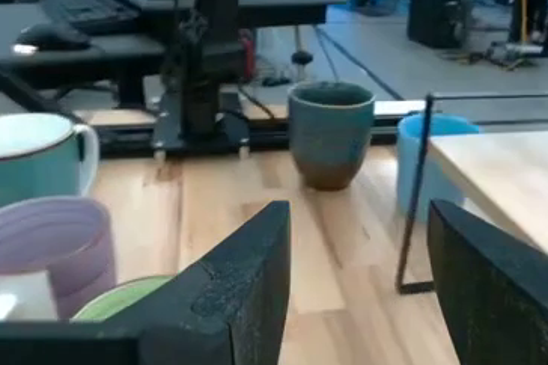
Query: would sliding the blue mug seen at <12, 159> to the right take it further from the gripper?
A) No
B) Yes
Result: A
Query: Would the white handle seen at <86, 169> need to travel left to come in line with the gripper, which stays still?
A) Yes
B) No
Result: B
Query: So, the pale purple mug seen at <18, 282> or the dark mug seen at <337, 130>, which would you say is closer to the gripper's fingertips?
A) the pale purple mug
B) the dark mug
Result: A
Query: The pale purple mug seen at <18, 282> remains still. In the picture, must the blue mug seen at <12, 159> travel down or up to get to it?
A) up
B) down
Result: B
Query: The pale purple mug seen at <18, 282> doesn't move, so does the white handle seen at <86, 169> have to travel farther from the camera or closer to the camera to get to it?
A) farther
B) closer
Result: B
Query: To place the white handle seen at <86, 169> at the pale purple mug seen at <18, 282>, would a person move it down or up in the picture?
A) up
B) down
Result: B
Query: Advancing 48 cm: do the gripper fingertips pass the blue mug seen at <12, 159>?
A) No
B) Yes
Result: B
